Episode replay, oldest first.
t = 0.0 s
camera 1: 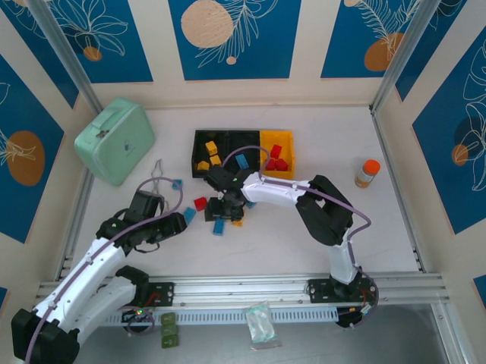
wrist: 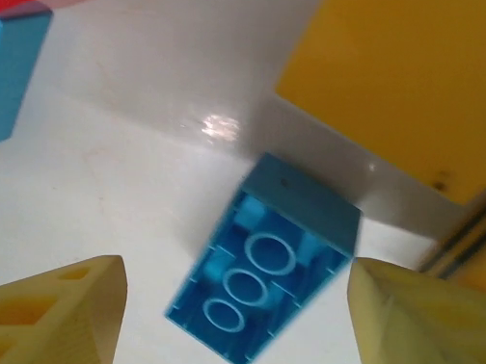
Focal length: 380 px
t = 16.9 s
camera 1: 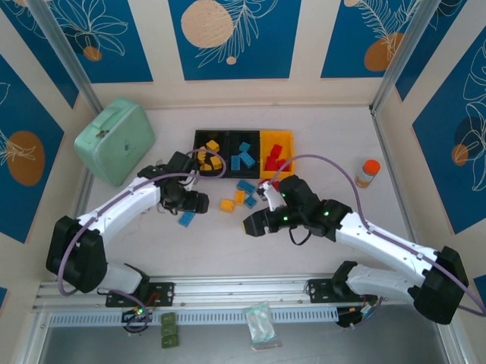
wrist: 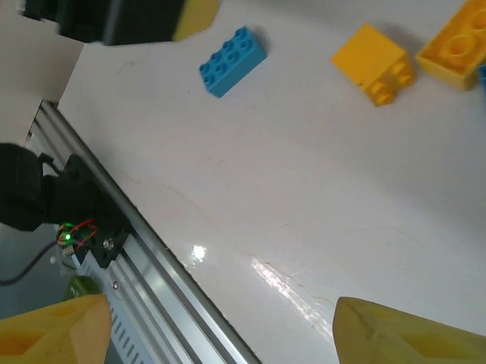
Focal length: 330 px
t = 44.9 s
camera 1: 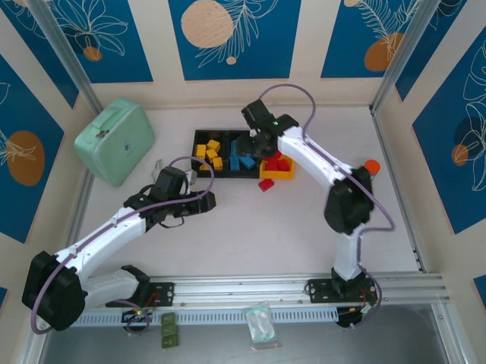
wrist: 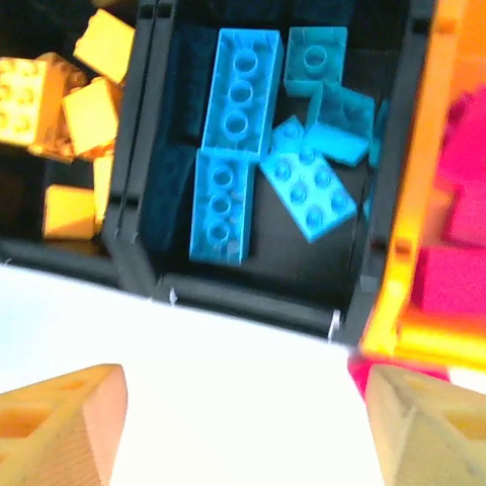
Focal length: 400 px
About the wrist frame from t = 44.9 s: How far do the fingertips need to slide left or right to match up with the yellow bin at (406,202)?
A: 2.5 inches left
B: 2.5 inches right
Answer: B
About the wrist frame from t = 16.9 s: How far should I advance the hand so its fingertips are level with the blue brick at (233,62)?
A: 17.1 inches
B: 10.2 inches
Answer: B
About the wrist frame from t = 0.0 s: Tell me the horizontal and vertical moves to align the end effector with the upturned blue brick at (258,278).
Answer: 0.2 inches right, then 0.3 inches down
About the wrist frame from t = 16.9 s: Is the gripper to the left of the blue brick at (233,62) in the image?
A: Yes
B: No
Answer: A
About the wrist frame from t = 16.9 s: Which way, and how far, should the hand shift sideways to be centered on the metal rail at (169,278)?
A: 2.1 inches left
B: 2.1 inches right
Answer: A
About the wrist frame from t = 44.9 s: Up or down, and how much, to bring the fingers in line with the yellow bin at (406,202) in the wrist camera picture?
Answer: 0.6 inches up
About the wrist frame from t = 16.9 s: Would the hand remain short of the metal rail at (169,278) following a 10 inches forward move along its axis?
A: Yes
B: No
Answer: B
